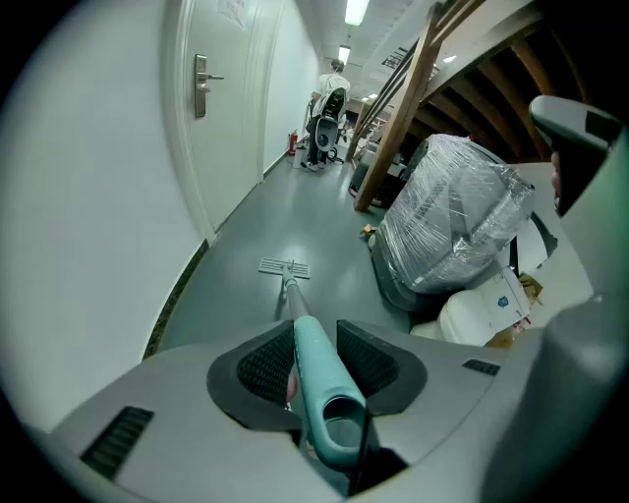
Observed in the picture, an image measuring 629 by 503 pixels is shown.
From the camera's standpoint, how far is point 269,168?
2.196 metres

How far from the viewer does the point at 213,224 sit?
117.1 centimetres

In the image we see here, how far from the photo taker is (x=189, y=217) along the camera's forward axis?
84.0 centimetres

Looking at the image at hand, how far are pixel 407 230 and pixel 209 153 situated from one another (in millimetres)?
1543

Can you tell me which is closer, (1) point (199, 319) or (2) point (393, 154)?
(1) point (199, 319)

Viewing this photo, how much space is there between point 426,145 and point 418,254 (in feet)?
3.003

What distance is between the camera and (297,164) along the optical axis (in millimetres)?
2698

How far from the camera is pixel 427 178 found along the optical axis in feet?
2.701

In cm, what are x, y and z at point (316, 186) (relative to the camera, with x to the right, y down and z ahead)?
(4.8, -102.8, 225.4)

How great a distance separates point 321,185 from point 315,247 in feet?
4.475

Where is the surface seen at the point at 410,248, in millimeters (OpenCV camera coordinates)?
(682, -17, 944)

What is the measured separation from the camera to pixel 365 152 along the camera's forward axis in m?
1.810

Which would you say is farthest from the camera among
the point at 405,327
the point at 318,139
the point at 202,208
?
the point at 318,139

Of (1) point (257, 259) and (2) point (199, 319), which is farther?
(1) point (257, 259)

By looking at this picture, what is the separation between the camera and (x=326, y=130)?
2.014 m

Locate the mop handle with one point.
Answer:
(316, 378)

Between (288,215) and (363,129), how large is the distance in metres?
2.727

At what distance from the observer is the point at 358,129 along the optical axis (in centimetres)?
283.4
